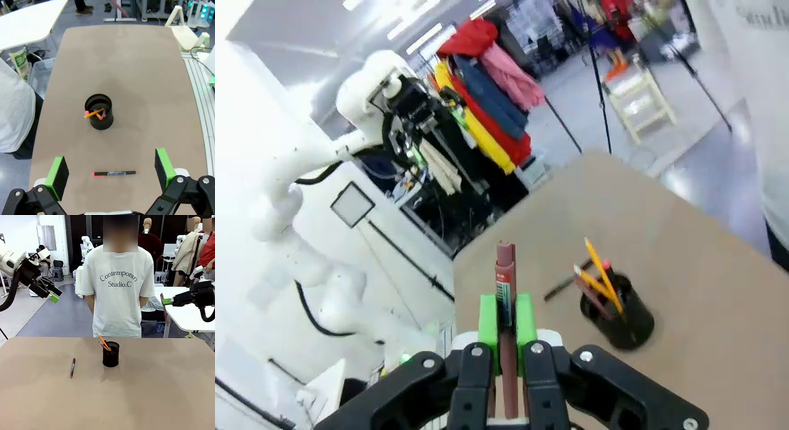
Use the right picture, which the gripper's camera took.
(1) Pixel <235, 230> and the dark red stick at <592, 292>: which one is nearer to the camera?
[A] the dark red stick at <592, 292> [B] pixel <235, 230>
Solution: A
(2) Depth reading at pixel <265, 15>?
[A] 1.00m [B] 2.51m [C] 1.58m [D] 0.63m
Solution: B
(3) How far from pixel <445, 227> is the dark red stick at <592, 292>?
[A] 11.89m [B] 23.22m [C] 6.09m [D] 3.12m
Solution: D
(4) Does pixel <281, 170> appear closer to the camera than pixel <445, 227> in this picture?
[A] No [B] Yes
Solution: B
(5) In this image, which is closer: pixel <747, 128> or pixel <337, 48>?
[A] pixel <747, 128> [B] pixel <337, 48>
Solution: A
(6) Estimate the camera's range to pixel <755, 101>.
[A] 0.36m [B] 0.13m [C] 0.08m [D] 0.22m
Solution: A
